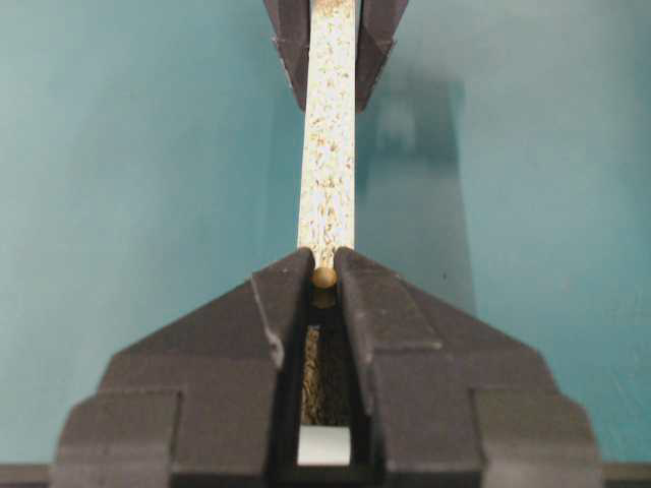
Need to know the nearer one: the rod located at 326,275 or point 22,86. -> The rod located at 326,275.
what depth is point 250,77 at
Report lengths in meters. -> About 0.224 m.
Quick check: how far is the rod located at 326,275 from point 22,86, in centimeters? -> About 14.3 cm.
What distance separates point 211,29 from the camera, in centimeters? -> About 23.4 cm.
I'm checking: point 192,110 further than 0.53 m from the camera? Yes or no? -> No.
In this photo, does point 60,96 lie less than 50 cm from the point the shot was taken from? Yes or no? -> Yes.
